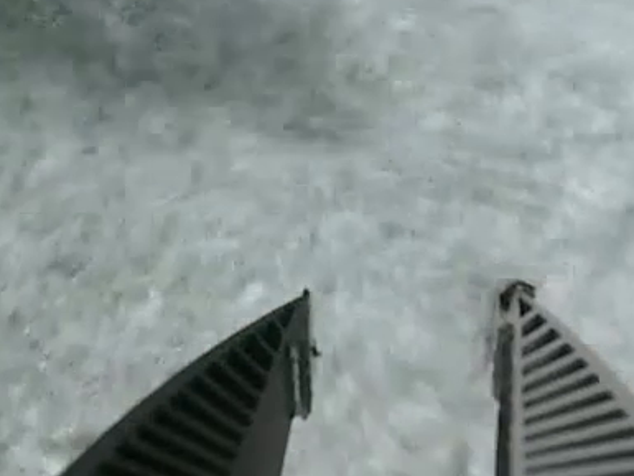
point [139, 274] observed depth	17.8 centimetres
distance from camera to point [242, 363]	11.8 centimetres
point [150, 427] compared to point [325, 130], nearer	point [150, 427]
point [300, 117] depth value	17.6 centimetres
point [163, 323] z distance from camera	17.9 centimetres
